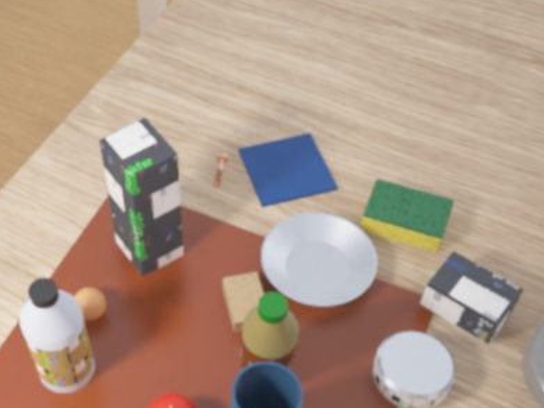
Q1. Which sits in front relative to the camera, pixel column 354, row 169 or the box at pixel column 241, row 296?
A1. the box at pixel column 241, row 296

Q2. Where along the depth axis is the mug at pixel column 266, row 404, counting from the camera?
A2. 35.1 inches

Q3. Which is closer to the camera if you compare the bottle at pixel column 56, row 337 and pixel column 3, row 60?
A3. the bottle at pixel column 56, row 337

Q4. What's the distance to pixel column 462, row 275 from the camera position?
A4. 38.6 inches

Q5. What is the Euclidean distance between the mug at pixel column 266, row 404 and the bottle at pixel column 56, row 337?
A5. 9.5 inches

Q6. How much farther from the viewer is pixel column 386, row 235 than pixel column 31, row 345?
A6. 9.3 inches

